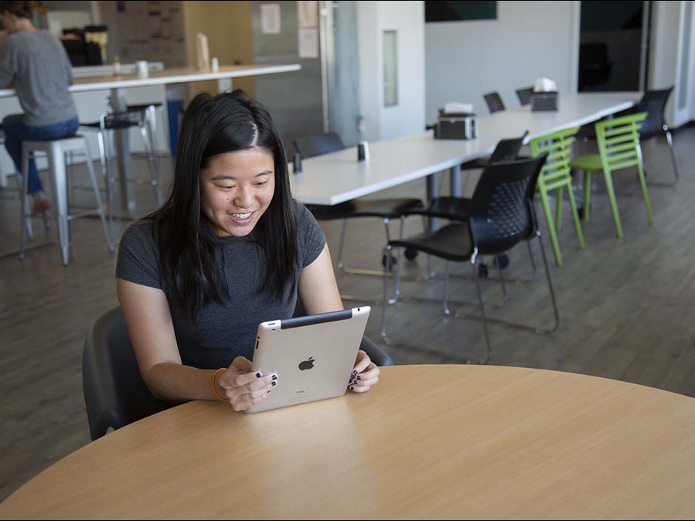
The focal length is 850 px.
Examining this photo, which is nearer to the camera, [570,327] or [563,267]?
[570,327]

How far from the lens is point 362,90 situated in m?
9.08

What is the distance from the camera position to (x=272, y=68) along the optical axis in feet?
23.6

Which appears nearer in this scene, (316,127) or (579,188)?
(579,188)

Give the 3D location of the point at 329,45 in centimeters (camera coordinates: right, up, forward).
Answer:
(-18, 222, 880)

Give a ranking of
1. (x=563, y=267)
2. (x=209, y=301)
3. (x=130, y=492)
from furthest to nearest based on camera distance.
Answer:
(x=563, y=267) → (x=209, y=301) → (x=130, y=492)

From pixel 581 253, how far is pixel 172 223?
13.1 feet

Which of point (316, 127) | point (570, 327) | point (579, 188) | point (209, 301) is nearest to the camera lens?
point (209, 301)

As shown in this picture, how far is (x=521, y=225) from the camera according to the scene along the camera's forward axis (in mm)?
3897

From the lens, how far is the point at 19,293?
4735 millimetres

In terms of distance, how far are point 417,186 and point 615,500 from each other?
6738 millimetres

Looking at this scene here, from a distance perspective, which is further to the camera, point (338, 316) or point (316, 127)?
point (316, 127)

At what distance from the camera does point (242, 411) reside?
5.25 feet

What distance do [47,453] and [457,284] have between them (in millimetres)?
2567

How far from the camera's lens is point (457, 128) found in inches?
204

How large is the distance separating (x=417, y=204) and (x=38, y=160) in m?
5.13

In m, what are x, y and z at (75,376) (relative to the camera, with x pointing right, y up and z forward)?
(-1.14, -0.49, 3.56)

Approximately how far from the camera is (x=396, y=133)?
31.5 feet

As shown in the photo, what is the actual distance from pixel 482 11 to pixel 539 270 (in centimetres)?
710

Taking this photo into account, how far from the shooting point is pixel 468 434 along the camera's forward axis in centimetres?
149

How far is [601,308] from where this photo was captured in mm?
4305

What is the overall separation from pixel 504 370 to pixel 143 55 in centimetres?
1034

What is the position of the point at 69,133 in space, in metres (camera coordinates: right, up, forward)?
(-1.85, 0.85, 5.64)
